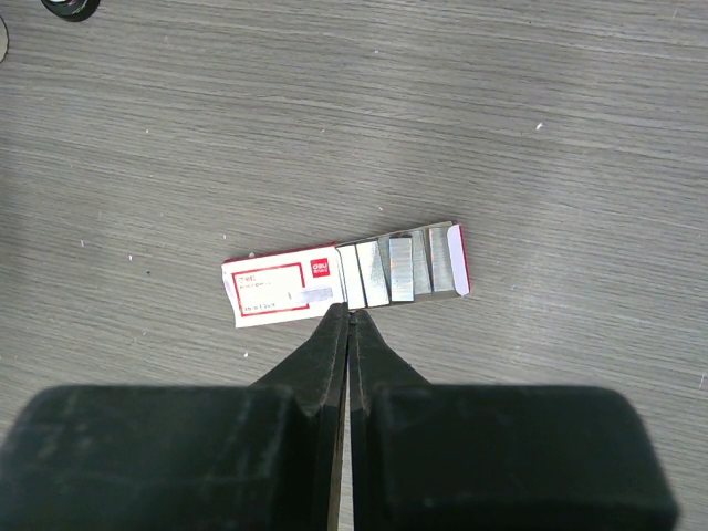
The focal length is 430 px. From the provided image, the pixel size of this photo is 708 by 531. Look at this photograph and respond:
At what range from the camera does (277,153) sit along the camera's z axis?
0.24 m

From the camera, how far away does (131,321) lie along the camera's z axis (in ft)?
0.91

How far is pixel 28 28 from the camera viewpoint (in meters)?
0.25

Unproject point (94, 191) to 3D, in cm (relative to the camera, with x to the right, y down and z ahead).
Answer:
(-16.2, -4.5, 26.6)

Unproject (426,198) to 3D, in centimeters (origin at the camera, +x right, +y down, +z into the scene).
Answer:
(3.8, -3.6, 23.5)

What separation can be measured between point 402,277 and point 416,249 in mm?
17

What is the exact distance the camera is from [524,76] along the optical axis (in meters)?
0.22

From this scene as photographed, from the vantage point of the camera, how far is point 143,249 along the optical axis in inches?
10.53

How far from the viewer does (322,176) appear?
0.24 metres

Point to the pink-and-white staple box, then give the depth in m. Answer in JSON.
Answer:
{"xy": [290, 290], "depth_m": 0.244}

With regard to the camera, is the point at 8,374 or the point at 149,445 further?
the point at 8,374

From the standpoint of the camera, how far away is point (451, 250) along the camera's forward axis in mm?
224

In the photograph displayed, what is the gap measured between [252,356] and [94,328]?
111mm

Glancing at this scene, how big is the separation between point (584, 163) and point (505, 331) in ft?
0.32

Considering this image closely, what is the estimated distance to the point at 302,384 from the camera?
0.265 feet

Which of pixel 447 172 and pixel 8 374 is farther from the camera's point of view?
pixel 8 374

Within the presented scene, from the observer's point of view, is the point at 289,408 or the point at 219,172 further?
the point at 219,172

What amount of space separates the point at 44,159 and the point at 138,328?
0.12 metres
